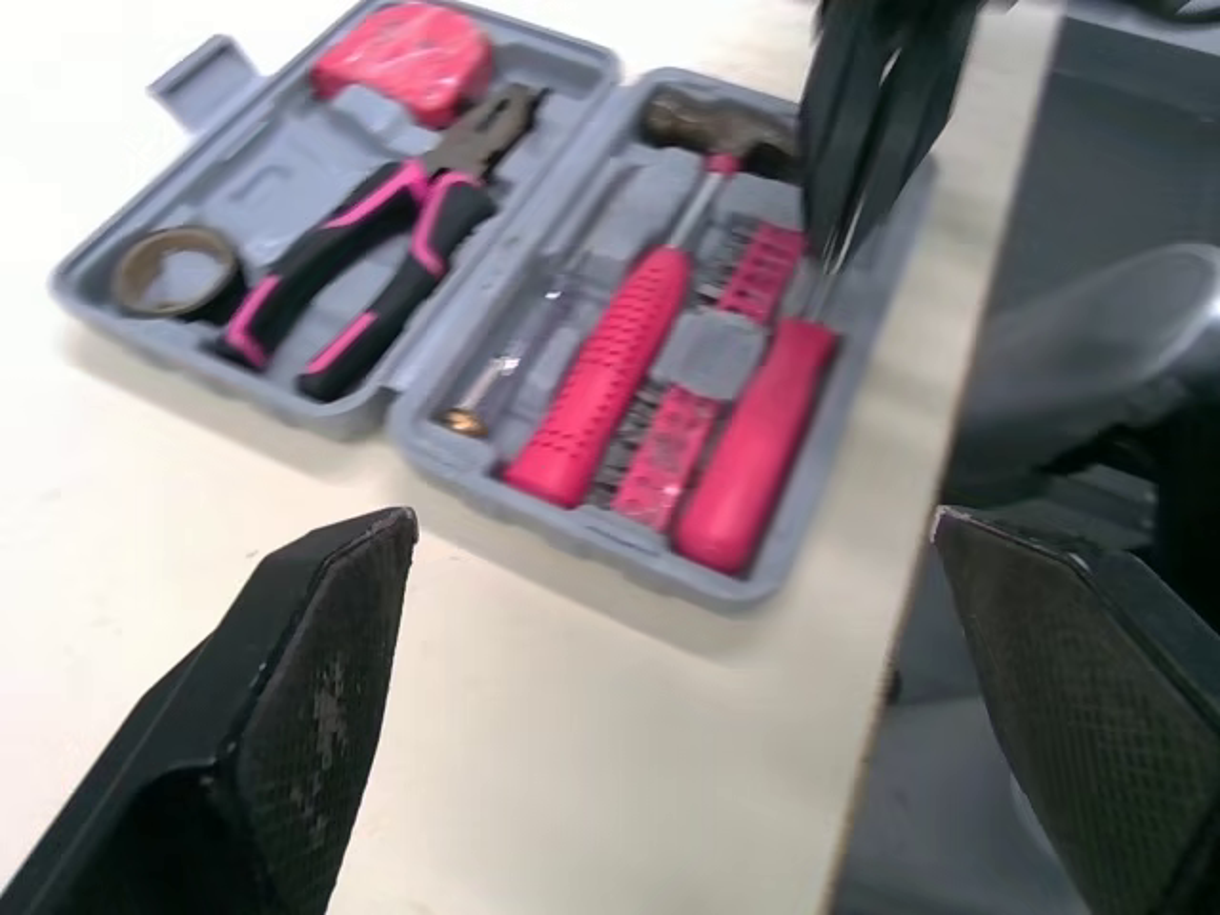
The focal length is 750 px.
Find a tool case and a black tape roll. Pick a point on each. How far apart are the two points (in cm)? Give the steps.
Tool case: pixel (591, 195), depth ~ 26.2 cm
Black tape roll: pixel (197, 246), depth ~ 25.1 cm
Difference in the image plane ~ 13.5 cm
Depth difference = 26.2 - 25.1 = 1.1 cm
Distance = sqrt(difference in the image plane**2 + depth difference**2) = sqrt(13.5**2 + 1.1**2) = 13.5 cm
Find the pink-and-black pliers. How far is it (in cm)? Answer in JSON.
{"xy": [433, 191], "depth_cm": 25.8}
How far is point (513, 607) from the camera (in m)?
0.209
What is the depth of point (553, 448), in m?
0.209
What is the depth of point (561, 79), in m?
0.308
